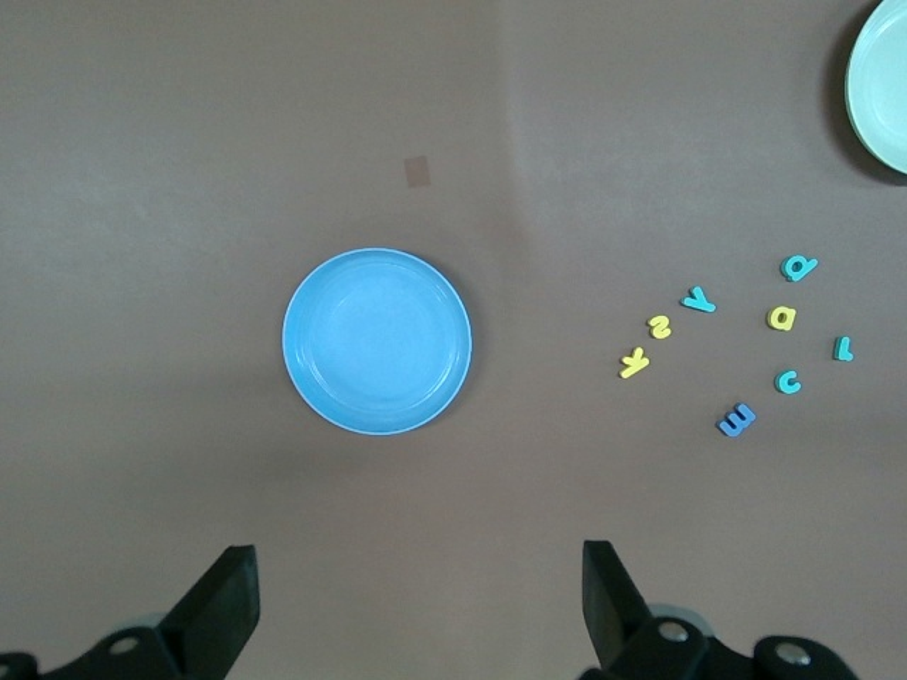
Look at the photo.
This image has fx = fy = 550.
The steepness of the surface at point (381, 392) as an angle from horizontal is 4°.
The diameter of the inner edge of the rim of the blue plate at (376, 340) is 184 mm.
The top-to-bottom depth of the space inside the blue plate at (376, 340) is 17 mm.
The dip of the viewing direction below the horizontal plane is 82°.
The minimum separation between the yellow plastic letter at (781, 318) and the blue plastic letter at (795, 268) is 27 mm.
